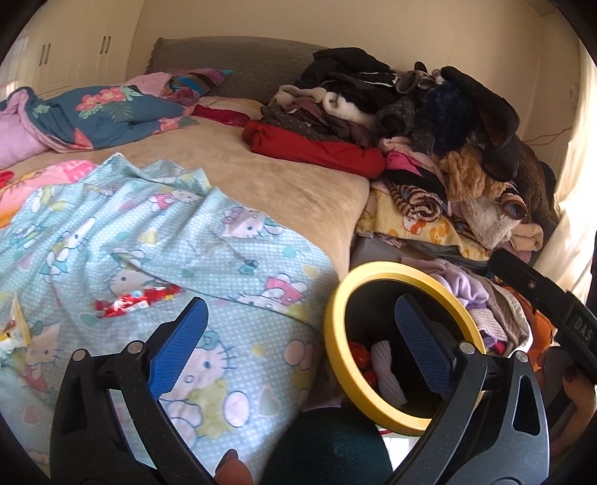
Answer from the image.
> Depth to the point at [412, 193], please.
29.4 in
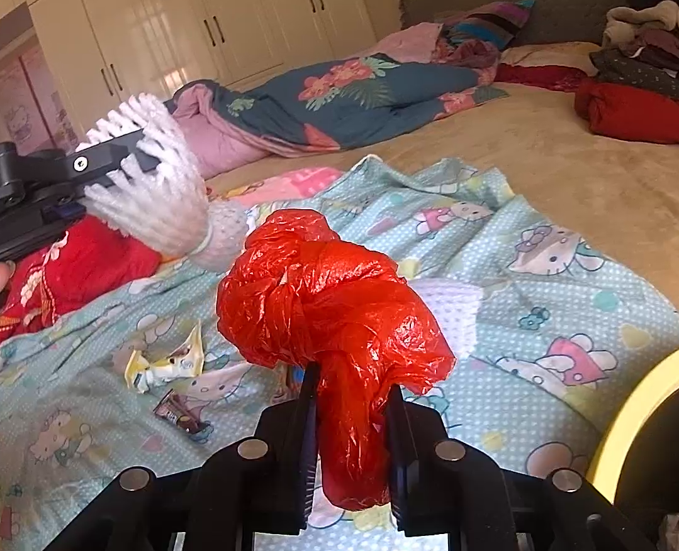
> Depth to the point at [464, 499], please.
2.4 in
